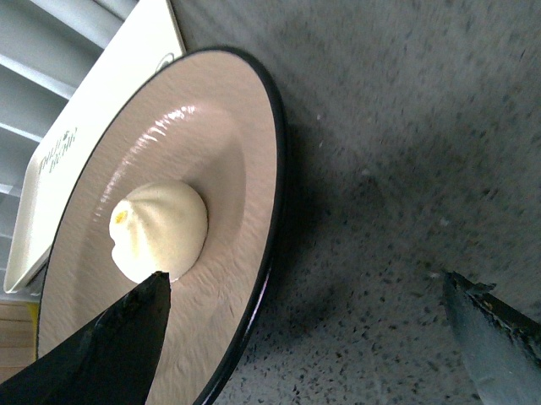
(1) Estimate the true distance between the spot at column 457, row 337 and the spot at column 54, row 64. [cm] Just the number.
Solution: 62
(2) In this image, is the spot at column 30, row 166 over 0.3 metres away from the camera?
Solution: yes
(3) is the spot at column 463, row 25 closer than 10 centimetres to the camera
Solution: no
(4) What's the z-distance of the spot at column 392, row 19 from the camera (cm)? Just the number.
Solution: 17
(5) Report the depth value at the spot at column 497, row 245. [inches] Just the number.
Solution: 4
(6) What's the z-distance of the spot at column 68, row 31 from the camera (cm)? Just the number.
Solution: 52
